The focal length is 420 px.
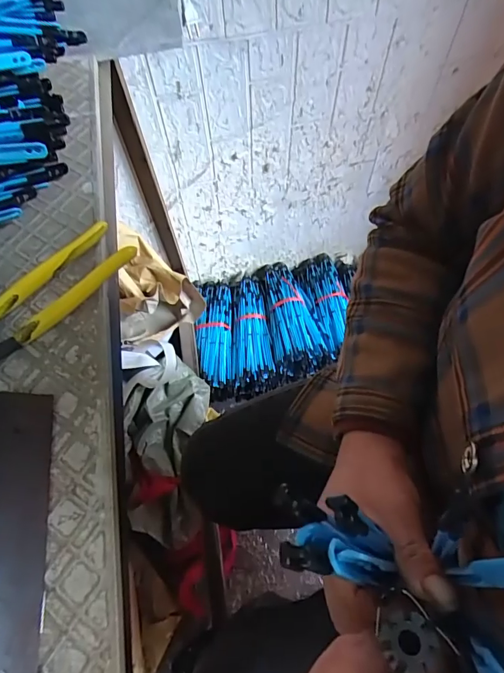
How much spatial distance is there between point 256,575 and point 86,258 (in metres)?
0.815

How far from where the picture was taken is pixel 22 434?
0.865 ft

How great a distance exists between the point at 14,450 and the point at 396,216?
12.21 inches

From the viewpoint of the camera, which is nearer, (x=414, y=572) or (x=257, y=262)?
(x=414, y=572)

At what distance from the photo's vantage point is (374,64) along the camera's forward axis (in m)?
0.685

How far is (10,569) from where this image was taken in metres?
0.228

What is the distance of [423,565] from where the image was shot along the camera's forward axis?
0.685 feet

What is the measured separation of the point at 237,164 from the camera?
84.4 centimetres

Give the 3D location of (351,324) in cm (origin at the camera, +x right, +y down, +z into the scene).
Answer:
(7.8, -1.0, 33.1)

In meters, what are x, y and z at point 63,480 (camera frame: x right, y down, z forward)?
(-0.117, 0.090, 0.262)

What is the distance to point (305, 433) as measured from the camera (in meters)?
0.462

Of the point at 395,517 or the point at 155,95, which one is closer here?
the point at 395,517

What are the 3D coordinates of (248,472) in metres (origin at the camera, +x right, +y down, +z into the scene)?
(-0.004, 0.165, 0.512)

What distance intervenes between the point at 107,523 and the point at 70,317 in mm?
148

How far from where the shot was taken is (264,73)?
68.6 centimetres

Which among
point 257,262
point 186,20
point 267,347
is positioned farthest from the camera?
point 257,262

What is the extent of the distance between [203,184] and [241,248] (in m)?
0.237

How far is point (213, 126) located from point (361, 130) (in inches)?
11.19

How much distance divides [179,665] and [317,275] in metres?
0.864

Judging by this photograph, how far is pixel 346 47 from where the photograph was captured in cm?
65.2

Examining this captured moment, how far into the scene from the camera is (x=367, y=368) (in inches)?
11.82

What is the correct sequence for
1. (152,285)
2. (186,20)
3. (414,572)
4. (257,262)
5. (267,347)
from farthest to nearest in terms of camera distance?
(257,262)
(267,347)
(152,285)
(186,20)
(414,572)
